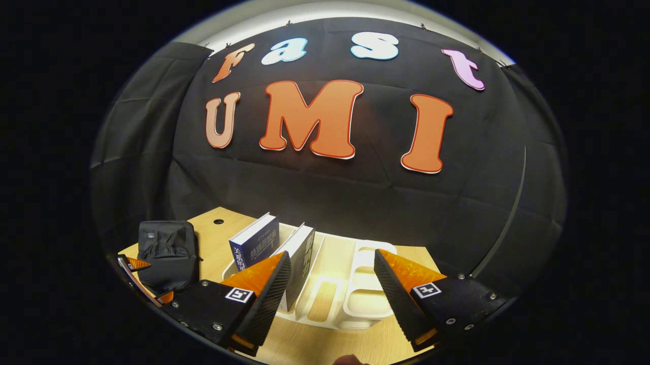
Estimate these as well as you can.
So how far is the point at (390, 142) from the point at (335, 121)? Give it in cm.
roughly 19.1 cm
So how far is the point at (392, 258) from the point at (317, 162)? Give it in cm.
roughly 47.6 cm
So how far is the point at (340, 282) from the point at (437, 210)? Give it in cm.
roughly 44.9 cm
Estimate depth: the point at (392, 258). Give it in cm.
It's roughly 12.1 cm from the lens.
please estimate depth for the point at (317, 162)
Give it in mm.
Roughly 557 mm from the viewpoint.
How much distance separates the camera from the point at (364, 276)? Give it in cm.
Close to 28.0 cm.
